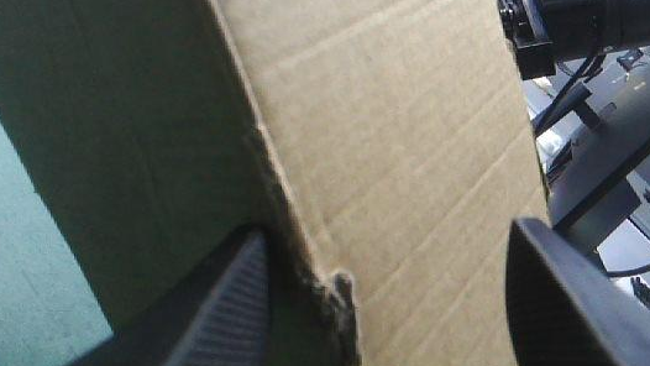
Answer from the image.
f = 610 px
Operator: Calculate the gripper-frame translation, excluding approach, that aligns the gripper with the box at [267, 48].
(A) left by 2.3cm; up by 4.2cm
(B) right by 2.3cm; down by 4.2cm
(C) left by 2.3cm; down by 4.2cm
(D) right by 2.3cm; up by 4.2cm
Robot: (A)
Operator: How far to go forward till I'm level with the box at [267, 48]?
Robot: 0.7cm
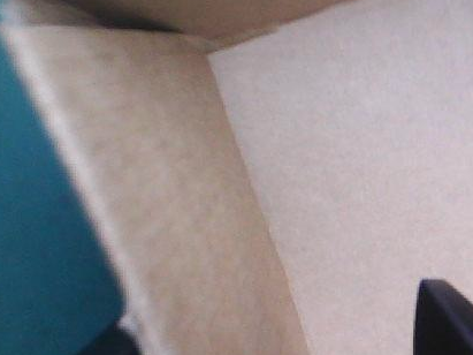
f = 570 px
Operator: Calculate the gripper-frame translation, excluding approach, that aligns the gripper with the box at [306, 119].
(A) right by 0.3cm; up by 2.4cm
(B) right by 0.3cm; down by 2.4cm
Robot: (A)
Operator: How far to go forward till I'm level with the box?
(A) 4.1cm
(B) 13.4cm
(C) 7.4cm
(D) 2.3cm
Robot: (C)
